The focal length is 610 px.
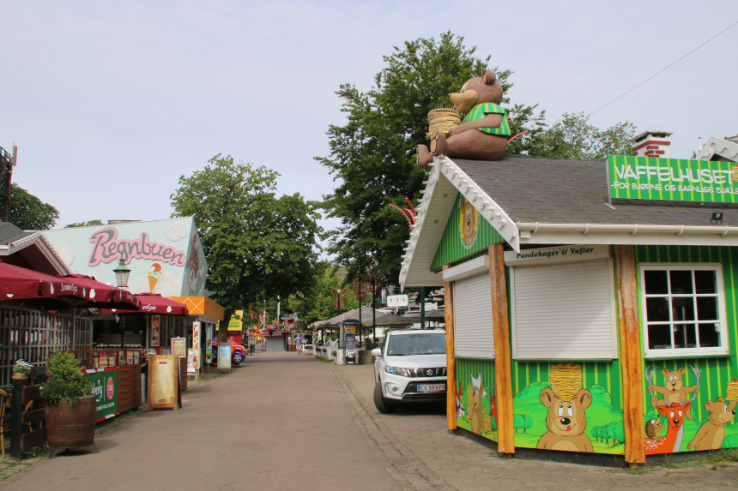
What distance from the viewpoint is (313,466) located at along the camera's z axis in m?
7.63

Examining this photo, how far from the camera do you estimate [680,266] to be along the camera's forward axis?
7.35 metres

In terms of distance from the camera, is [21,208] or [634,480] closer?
[634,480]

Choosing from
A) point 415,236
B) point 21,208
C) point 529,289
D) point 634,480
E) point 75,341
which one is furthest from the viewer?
point 21,208

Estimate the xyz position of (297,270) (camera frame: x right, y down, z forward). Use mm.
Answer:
(-4440, 1542, 37808)

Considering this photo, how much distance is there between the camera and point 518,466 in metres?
7.17

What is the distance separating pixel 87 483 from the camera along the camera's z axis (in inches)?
266

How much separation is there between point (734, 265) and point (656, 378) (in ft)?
5.98

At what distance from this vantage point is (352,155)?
2838 centimetres

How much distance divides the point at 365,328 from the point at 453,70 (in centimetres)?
1987

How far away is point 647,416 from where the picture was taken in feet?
23.0

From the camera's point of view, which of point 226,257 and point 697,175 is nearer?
point 697,175

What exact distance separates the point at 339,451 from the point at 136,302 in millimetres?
6328

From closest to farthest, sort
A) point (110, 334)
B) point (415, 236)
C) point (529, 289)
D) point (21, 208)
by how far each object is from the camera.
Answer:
1. point (529, 289)
2. point (415, 236)
3. point (110, 334)
4. point (21, 208)

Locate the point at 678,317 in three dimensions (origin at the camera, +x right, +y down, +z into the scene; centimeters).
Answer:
(370, 86, 731)

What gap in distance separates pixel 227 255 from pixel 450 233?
2889 centimetres

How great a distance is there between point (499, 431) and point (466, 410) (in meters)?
1.69

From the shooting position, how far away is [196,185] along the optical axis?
40.2 metres

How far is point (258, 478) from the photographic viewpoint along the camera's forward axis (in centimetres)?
694

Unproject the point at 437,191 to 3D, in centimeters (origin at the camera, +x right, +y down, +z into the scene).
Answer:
(107, -85, 963)

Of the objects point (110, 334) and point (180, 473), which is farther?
point (110, 334)

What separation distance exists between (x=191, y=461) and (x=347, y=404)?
721 cm

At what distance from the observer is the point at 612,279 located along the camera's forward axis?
716cm
